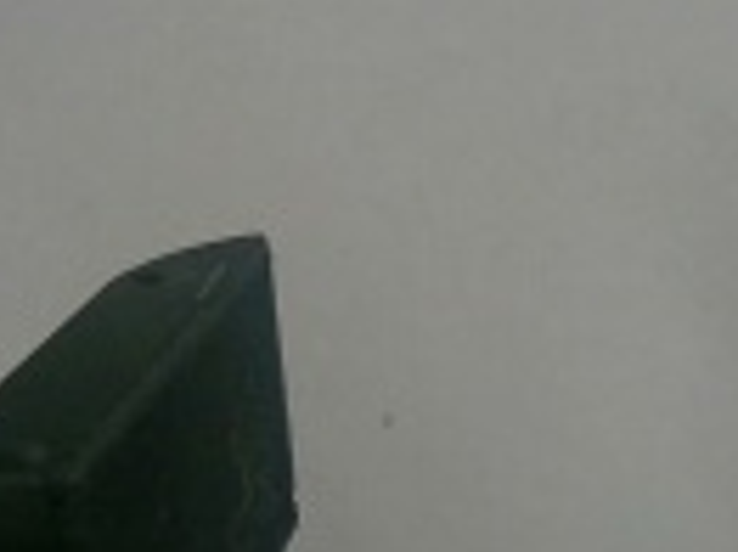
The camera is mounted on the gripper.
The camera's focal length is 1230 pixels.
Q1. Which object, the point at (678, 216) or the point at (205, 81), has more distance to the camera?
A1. point at (205, 81)

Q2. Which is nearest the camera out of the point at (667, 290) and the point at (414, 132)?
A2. point at (667, 290)

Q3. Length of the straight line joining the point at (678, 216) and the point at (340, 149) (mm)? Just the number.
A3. 64

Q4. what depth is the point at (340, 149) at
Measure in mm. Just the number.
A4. 221

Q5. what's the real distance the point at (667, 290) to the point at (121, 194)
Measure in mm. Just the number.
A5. 106

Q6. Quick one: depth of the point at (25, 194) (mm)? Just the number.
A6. 248

